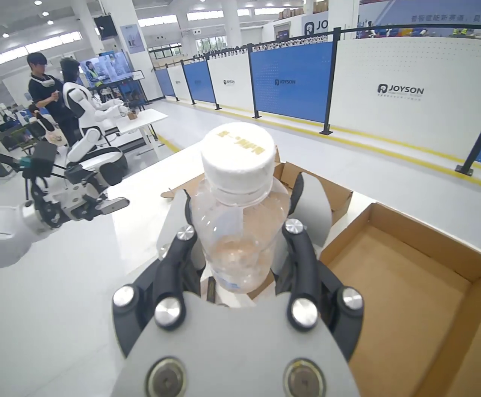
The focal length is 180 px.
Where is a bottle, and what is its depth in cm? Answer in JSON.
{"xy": [239, 206], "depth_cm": 9.2}
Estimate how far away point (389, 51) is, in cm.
153.4
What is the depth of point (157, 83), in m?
6.34
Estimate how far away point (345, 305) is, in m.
0.06
